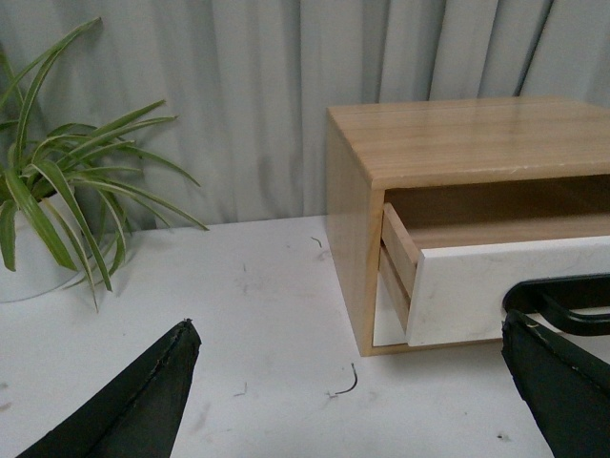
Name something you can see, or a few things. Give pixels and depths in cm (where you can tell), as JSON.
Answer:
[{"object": "small curled wire", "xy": [355, 382]}, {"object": "drawer", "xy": [467, 291], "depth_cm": 24.5}]

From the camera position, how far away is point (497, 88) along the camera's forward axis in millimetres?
587

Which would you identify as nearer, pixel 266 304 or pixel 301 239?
pixel 266 304

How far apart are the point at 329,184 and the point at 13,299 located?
0.453m

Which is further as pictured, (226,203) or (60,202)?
(226,203)

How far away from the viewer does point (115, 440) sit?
0.214 feet

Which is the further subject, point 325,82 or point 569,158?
point 325,82

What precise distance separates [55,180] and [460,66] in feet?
1.825

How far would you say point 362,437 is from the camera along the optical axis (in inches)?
13.10

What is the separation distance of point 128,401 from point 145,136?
1.854 ft

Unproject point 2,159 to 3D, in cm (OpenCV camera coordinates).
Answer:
(-40.6, -10.0, 50.5)

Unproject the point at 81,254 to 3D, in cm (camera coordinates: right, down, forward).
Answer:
(-28.2, 2.5, 47.6)

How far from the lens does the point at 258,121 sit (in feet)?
1.902

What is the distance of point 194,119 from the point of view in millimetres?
572

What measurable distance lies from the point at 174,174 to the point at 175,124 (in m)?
0.081

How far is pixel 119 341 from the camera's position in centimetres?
44.0

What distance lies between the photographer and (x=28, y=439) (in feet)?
1.114

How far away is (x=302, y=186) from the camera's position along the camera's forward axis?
65.3cm
